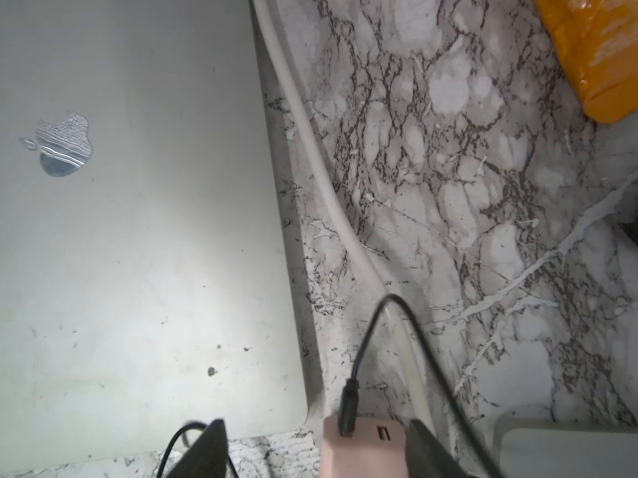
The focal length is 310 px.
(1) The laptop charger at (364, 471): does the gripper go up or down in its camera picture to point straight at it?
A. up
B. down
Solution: B
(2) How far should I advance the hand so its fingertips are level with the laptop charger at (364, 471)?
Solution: 0.7 inches
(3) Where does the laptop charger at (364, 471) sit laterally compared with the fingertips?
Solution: Right: 0.7 inches
